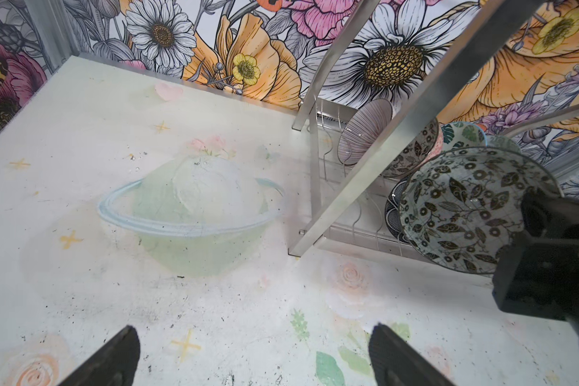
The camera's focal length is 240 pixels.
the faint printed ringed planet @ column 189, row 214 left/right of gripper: Left
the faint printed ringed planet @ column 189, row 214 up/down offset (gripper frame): Down 8.0 cm
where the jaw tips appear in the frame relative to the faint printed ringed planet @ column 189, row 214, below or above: Below
